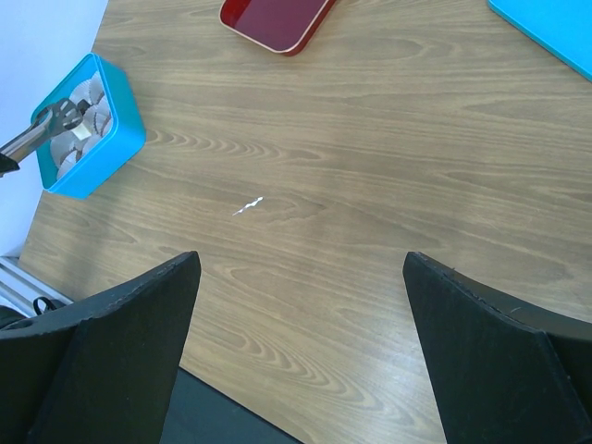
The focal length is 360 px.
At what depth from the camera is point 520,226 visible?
0.331 metres

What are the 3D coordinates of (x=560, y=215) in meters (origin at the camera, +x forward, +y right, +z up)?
(0.320, 0.232, 0.012)

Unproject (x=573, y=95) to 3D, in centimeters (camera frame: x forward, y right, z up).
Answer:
(33.2, 25.4, 12.3)

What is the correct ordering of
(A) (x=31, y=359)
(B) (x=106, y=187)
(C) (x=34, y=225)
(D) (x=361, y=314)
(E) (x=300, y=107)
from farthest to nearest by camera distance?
(C) (x=34, y=225), (B) (x=106, y=187), (E) (x=300, y=107), (D) (x=361, y=314), (A) (x=31, y=359)

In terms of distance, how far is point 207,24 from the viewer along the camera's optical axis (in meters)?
0.577

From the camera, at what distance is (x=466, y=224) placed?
0.352 meters

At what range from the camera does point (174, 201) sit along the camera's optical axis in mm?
533

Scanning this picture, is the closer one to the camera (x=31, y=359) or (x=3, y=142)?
(x=31, y=359)

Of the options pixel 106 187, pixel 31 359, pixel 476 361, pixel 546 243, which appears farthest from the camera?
pixel 106 187

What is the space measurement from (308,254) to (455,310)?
1.049 ft

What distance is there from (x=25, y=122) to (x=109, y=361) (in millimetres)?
793

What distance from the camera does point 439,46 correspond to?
15.67 inches

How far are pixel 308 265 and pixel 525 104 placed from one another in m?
0.275

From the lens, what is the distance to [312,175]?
1.438 feet

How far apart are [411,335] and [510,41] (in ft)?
1.035

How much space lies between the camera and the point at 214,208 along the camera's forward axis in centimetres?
49.6

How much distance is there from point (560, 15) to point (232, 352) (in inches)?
19.69

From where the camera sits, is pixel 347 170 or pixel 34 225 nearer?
pixel 347 170

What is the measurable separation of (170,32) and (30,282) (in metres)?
0.513

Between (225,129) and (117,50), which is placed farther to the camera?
(117,50)

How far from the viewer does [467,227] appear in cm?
35.1

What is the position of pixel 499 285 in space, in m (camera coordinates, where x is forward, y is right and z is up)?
(0.330, 0.183, -0.053)

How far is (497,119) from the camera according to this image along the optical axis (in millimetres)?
357
